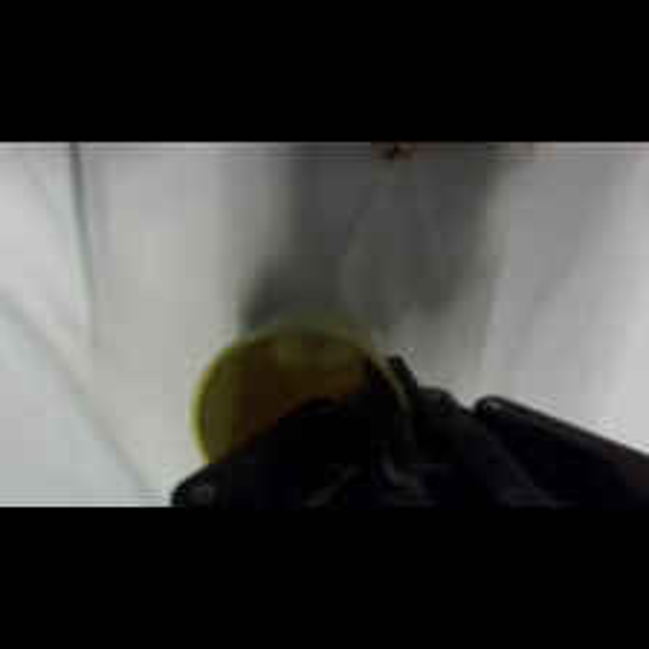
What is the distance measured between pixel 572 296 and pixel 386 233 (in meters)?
0.12

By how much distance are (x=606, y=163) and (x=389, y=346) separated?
153mm

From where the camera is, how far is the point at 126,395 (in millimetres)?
218

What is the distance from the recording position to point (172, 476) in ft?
0.78

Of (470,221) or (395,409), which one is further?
(470,221)

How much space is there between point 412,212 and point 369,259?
0.03 m

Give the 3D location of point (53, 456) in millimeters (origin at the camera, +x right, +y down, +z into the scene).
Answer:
(-178, 84, 230)

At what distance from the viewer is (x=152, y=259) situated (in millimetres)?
195

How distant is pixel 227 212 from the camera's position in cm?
18.9

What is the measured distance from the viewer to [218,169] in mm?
183

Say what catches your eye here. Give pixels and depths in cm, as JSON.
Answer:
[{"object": "small plain yellow plastic cup", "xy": [276, 392], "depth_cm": 18.1}]

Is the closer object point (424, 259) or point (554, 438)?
point (554, 438)

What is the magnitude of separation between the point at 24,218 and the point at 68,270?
3.2 cm

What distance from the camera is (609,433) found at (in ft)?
0.79

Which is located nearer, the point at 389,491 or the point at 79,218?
the point at 389,491

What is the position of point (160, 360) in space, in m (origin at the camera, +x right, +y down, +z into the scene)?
(-0.100, 0.019, 0.212)

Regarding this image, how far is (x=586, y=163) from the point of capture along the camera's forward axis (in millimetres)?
189

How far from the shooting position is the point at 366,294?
205mm
